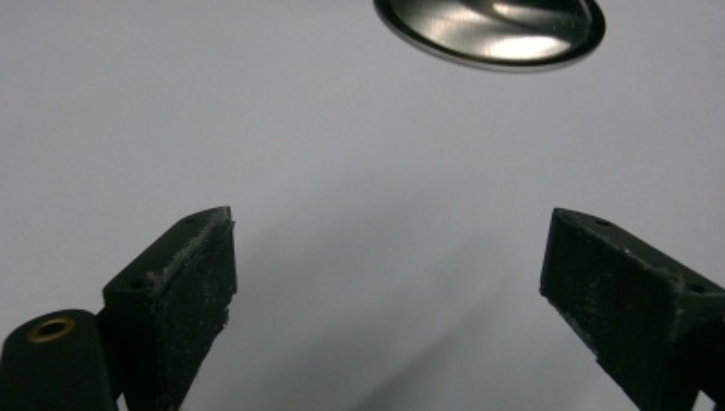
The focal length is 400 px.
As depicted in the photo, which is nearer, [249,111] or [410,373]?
[410,373]

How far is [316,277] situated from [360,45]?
0.147 meters

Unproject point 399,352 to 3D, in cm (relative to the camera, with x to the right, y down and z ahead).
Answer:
(1.3, 5.1, 13.9)

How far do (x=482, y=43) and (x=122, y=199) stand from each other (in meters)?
0.204

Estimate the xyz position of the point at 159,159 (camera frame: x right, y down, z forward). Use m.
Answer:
(-0.092, -0.021, 0.178)

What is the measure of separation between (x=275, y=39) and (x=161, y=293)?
0.203m

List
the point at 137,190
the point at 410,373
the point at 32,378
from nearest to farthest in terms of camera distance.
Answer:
the point at 32,378 < the point at 410,373 < the point at 137,190

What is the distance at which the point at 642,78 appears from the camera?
22.9 cm

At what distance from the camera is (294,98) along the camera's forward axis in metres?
0.204

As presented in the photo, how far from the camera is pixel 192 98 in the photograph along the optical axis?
20.1 centimetres

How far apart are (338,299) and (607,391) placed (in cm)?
9.6

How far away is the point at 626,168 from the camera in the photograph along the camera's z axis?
189mm

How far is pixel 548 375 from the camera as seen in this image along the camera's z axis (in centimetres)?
13.7

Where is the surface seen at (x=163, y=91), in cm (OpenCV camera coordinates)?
(-10.3, -5.9, 20.3)

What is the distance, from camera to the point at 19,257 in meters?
0.149

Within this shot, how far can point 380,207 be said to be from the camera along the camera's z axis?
0.171 m

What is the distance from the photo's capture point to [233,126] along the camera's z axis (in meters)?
0.192

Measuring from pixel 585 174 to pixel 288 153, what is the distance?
0.137 meters

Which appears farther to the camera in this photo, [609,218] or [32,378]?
[609,218]

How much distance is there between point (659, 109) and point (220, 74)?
234mm

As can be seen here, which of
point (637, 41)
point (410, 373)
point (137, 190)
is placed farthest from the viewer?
point (637, 41)

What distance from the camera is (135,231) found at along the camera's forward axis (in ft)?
0.519
